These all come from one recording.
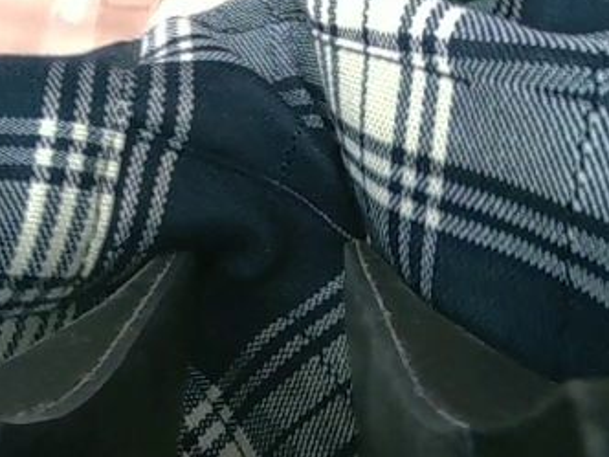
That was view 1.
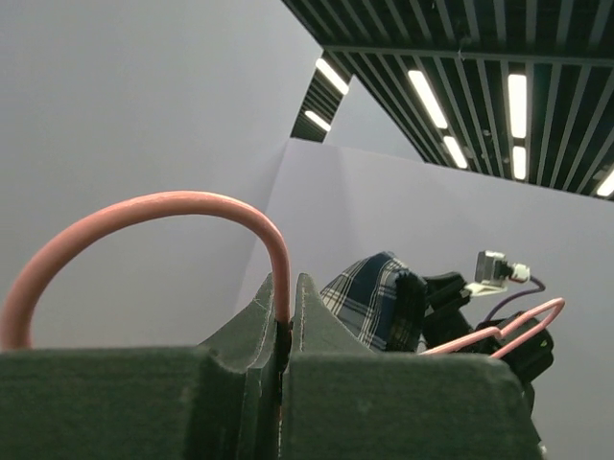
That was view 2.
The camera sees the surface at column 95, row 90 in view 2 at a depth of 65.8 cm.
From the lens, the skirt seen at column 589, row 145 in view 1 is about 10.5 cm away.
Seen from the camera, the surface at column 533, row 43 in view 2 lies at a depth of 231.8 cm.
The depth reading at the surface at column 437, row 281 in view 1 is 12.6 cm.
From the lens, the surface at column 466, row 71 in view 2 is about 292.8 cm away.
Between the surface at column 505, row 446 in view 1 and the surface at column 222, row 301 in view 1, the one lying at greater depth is the surface at column 222, row 301 in view 1.
